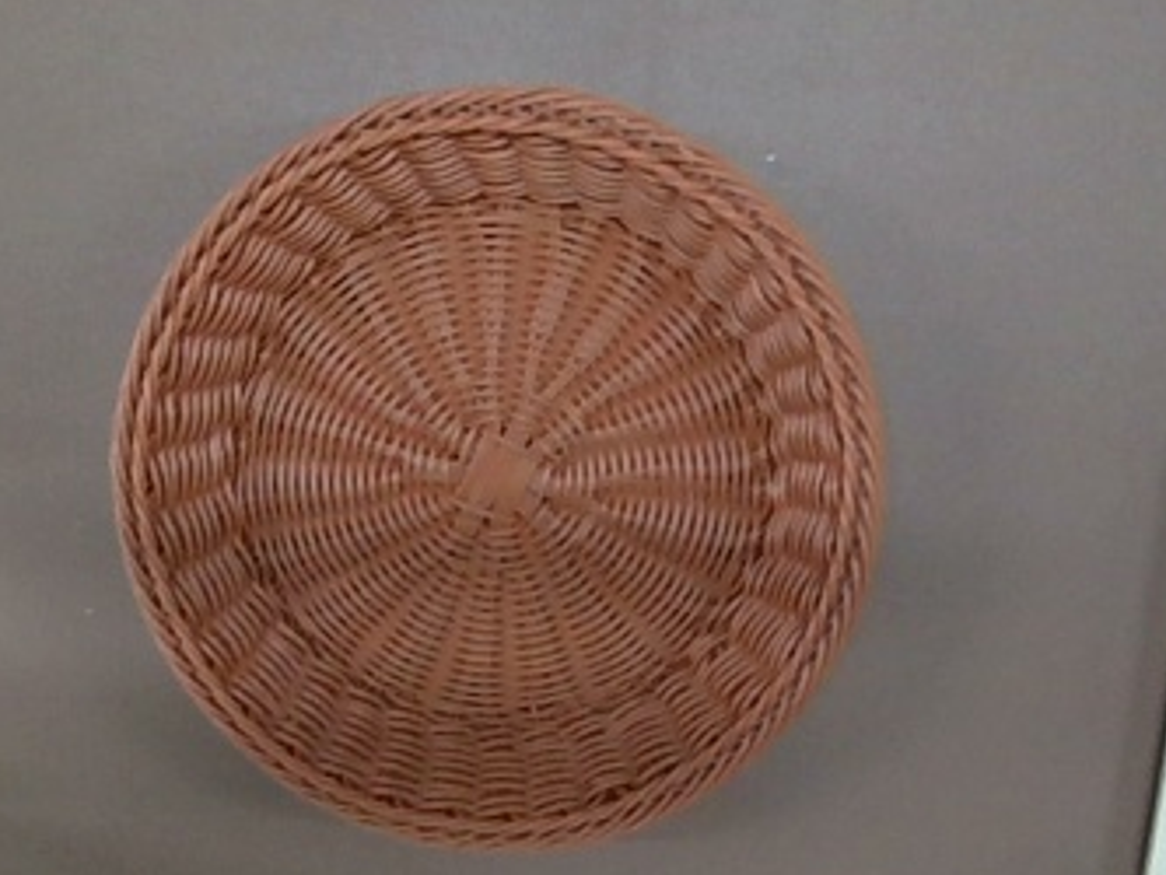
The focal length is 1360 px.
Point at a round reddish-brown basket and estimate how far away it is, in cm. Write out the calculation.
Pixel: (498, 439)
Opposite edges: (117, 467), (880, 467)
Size in pixels = 880 - 117 = 763 px
Actual size: about 28.9 cm
Distance from the camera = focal length * actual size / size in pixels = 1360 * 28.9 / 763 = 51.5 cm
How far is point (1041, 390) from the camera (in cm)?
55.5
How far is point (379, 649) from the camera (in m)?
0.576
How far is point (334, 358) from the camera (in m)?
0.548
